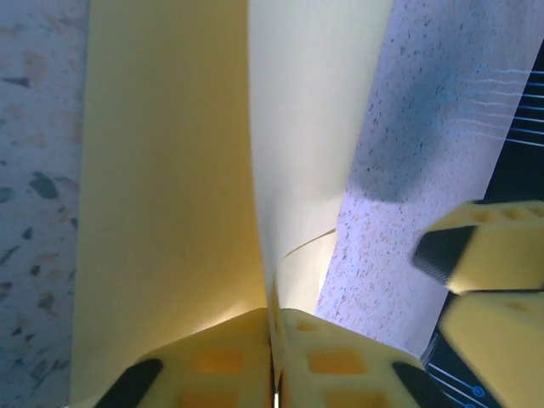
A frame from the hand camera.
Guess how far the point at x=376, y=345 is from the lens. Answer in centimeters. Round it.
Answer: approximately 7 cm
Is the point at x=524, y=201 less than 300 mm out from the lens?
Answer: yep
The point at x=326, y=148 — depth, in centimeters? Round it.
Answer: approximately 12 cm
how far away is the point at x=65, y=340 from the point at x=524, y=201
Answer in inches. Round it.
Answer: approximately 7 in
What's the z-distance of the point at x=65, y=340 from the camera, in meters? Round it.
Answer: approximately 0.06 m
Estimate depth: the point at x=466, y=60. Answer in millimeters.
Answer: approximately 211 mm
